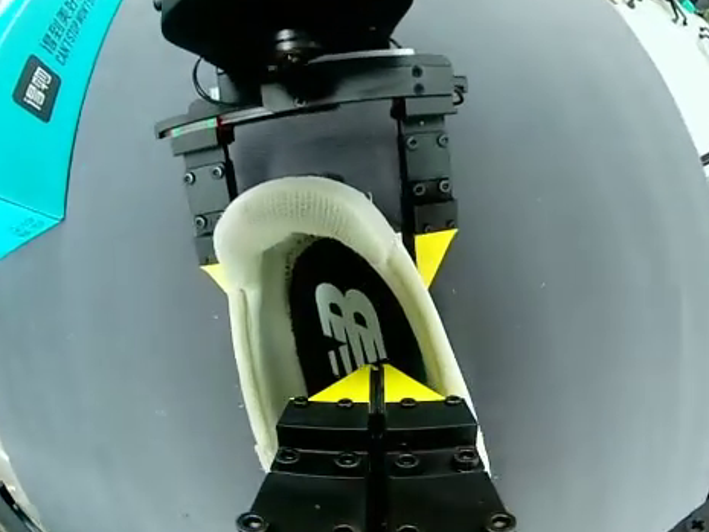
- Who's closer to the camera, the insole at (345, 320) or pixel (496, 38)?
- the insole at (345, 320)
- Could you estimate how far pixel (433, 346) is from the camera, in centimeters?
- Looks like 10.2 centimeters.
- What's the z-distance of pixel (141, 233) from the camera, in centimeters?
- 19.6 centimeters or so.
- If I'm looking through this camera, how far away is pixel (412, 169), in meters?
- That's 0.130 meters.
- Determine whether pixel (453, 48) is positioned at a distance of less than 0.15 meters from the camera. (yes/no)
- No
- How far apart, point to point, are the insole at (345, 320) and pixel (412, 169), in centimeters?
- Approximately 7.3 centimeters.
